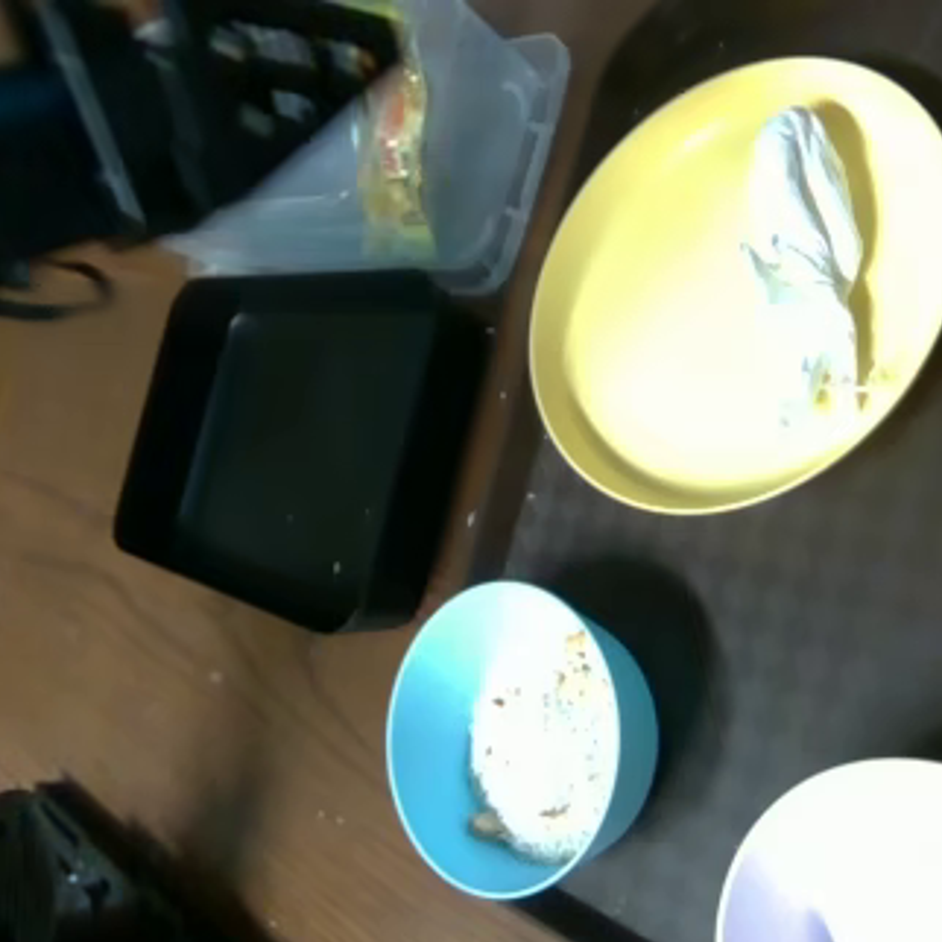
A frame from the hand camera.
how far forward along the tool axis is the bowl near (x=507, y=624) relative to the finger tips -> about 27.6 centimeters
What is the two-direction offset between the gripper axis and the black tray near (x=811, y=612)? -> 11.4 centimeters to the right, 9.9 centimeters down
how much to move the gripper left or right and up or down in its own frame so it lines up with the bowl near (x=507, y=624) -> 0.6 centimeters to the right, 13.5 centimeters down
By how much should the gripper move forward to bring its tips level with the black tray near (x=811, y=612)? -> about 22.4 centimeters
